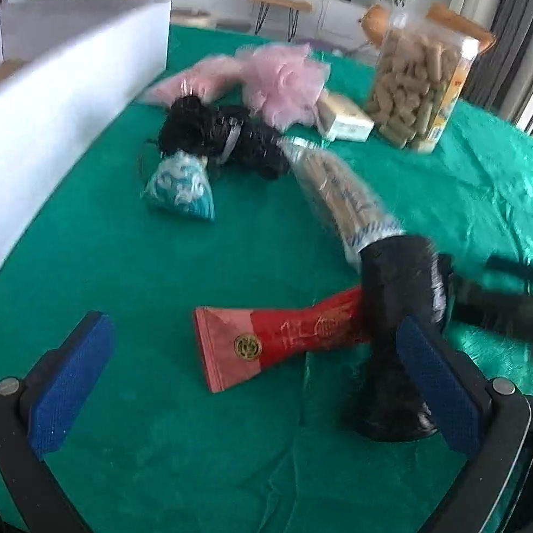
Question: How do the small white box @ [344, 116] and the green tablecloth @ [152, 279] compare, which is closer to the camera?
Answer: The green tablecloth

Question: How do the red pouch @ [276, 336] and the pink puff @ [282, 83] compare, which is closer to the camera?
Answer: The red pouch

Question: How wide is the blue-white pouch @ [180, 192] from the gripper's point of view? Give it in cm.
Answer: 4.4 cm

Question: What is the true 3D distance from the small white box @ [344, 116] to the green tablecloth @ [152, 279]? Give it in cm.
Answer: 25.1 cm

